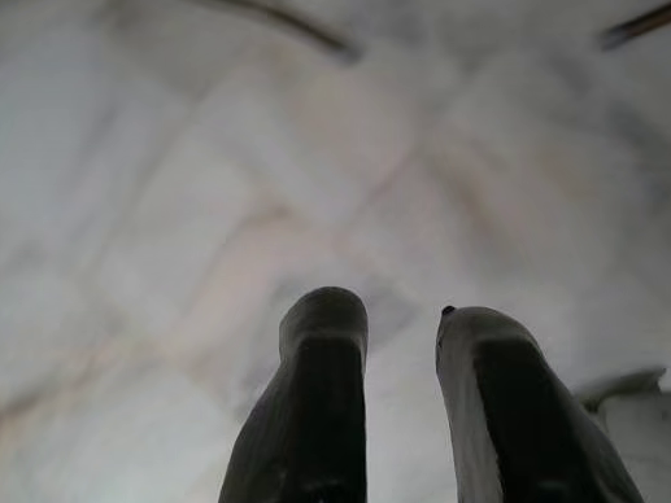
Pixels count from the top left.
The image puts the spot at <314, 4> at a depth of 29.0 inches.
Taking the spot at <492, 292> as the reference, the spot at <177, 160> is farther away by 5.3 inches.
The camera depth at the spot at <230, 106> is 28.6 inches.
